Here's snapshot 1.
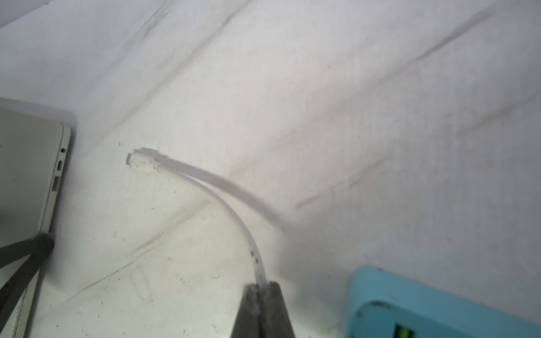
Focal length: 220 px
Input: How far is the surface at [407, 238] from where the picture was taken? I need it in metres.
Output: 0.094
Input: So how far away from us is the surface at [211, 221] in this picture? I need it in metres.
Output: 0.126
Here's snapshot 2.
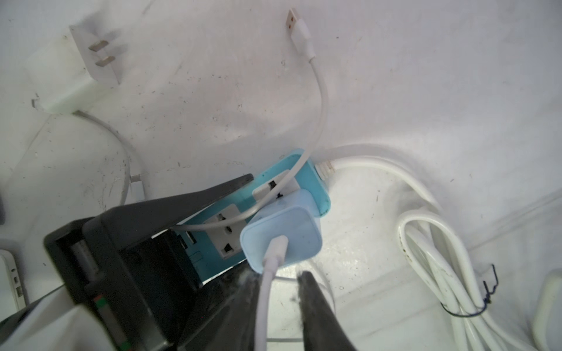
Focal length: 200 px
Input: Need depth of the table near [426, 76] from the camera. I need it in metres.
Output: 0.145
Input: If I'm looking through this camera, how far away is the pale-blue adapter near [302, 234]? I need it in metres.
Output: 0.108
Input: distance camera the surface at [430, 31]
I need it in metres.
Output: 0.140
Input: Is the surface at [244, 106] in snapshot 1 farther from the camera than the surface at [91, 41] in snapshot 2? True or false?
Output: False.
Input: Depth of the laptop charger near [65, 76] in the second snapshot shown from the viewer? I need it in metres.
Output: 0.163
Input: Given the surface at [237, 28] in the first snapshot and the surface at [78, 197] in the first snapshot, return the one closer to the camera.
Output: surface at [237, 28] in the first snapshot
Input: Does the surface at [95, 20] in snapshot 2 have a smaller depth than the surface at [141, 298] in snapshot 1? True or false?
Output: False.
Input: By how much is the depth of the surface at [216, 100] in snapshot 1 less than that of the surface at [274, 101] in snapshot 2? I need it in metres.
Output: 0.029
